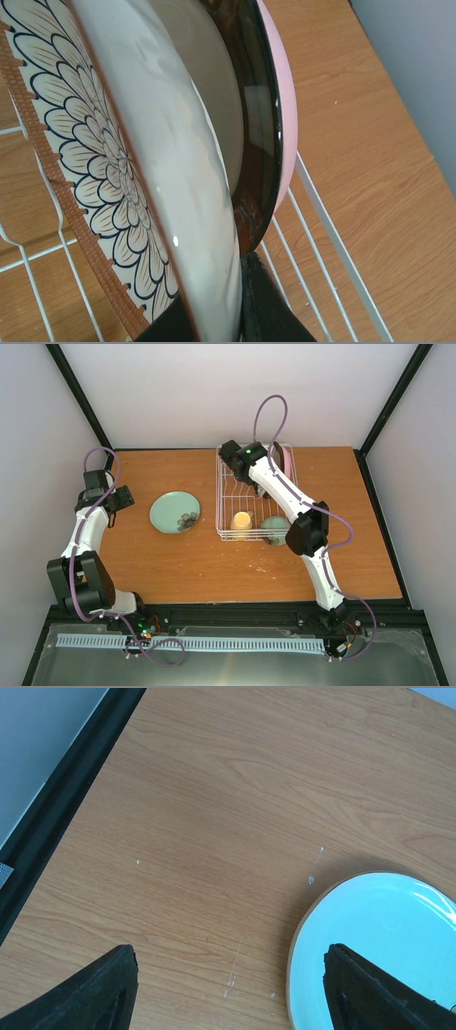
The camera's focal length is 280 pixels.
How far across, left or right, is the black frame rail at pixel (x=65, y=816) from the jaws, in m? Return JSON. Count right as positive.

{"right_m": -0.153}

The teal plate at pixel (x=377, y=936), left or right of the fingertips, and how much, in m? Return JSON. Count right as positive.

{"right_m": 0.136}

